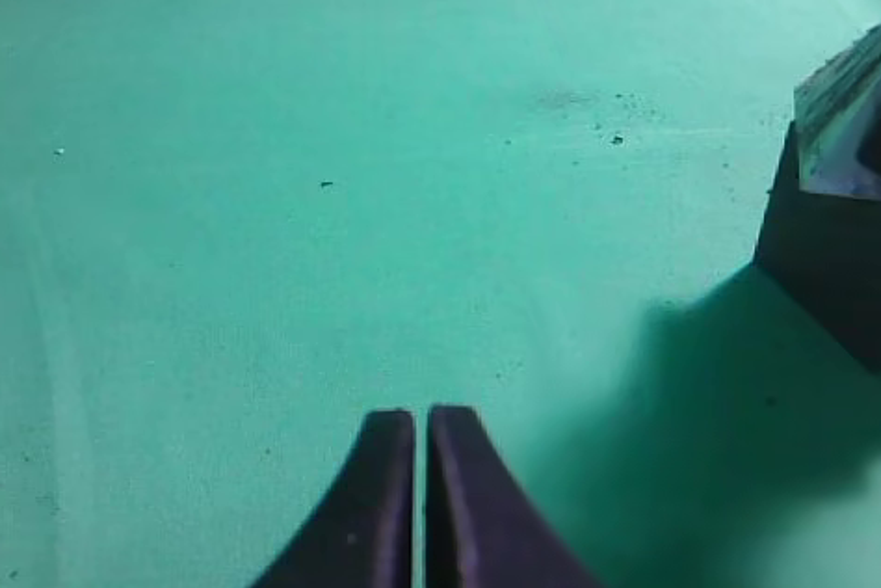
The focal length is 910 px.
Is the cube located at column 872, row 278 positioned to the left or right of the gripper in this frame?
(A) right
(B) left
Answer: A
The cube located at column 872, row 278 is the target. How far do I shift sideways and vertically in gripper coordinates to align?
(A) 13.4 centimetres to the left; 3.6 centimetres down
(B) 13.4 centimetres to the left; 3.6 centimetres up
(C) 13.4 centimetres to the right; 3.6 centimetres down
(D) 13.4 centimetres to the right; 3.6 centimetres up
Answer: C
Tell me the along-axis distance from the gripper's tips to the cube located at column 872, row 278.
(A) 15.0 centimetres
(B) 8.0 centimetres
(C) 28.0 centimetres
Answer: A
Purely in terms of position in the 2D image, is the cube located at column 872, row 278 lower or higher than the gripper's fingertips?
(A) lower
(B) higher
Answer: B
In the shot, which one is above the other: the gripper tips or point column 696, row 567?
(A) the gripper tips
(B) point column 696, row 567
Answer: A
